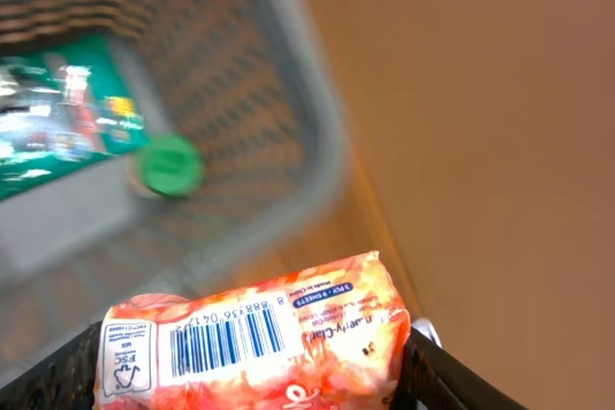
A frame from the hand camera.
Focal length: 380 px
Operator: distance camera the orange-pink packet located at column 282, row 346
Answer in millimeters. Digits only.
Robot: 81
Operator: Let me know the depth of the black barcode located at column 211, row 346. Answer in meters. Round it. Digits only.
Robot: 0.08
